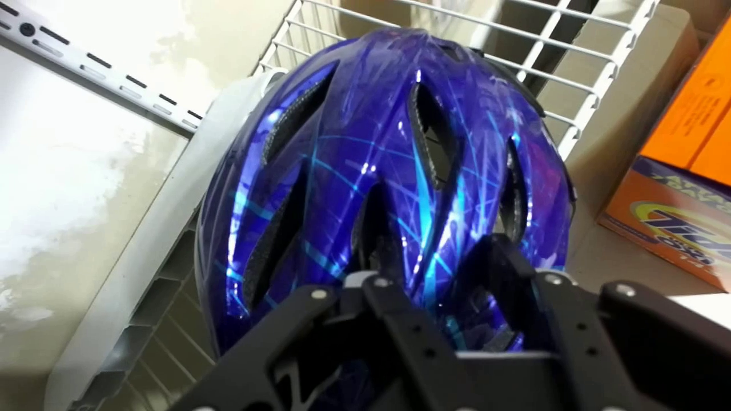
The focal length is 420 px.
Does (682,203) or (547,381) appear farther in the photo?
(682,203)

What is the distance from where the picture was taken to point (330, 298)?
0.117 metres

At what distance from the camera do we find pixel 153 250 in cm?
38.1

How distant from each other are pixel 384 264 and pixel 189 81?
0.349 metres

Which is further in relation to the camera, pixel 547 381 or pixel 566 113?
pixel 566 113

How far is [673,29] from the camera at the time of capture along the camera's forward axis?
0.476m

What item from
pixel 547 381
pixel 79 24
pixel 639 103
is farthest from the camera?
pixel 639 103

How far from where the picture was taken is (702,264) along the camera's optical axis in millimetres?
429

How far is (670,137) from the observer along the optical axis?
0.930ft

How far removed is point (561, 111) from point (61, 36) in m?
0.500

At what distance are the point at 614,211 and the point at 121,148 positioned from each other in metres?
0.497

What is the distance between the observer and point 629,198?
0.382 m

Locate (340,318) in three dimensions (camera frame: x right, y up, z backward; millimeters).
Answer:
(-8, -31, -116)

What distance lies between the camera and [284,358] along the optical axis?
9.4 cm

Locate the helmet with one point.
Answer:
(365, 154)

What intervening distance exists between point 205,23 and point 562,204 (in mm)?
358

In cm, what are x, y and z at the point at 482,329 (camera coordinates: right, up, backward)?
(4.3, -4.6, -15.8)

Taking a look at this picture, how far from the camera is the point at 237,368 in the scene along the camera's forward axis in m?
0.089
